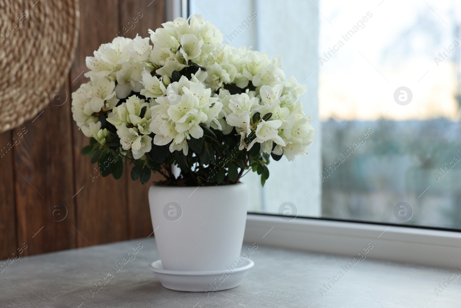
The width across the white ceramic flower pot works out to 12.3 cm.
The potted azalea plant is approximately 32.0 cm in width.
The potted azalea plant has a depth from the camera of 80.5 cm.
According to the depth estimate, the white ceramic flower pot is 86.3 cm from the camera.
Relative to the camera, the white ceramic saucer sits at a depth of 87.1 cm.
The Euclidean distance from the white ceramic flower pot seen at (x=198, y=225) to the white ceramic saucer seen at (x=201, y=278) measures 7.2 cm.
